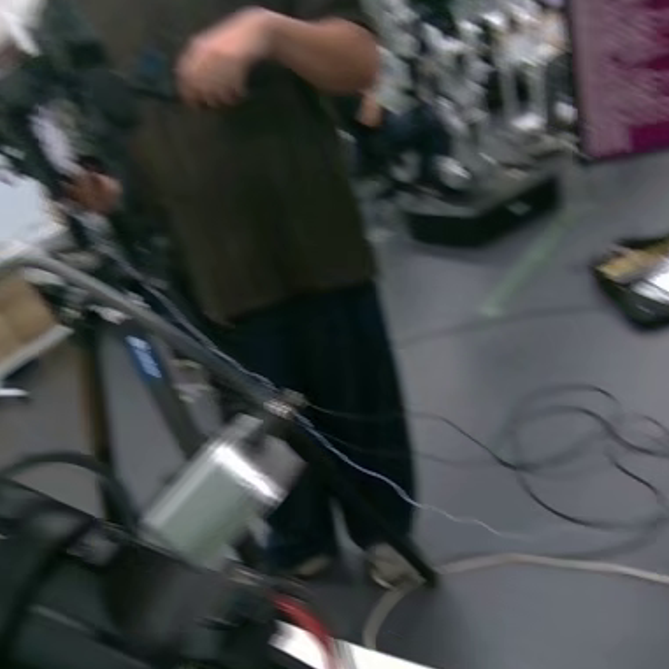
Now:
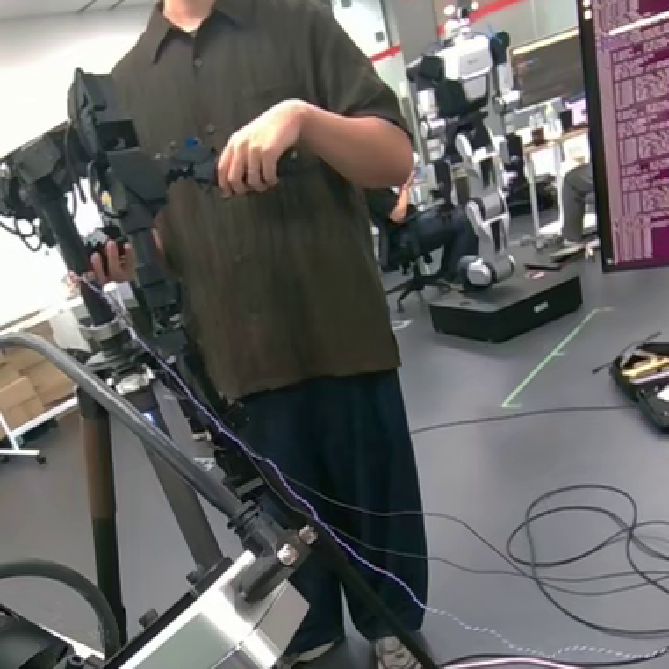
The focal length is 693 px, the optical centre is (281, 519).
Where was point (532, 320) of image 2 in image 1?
[511, 222]
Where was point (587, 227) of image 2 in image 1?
[562, 118]
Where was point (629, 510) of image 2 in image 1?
[609, 407]
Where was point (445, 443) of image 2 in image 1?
[428, 355]
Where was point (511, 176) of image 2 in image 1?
[484, 67]
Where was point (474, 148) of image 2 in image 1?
[444, 39]
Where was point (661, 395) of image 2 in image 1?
[639, 291]
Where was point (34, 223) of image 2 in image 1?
[7, 153]
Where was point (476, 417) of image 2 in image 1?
[458, 325]
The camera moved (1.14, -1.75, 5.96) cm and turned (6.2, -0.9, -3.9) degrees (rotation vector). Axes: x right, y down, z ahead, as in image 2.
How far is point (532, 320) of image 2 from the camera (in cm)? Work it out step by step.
Match in image 1: (511, 222)
Lens distortion: small
Without the rotation = (511, 222) rotated by (-6.2, 0.9, 3.9) degrees = (531, 322)
Shift in y = 322 - 320 = 2 px, too small to triangulate
Depth ~ 390.8 cm
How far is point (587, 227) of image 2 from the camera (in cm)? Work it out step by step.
Match in image 1: (562, 118)
Lens distortion: too large to triangulate
Depth ~ 440.1 cm
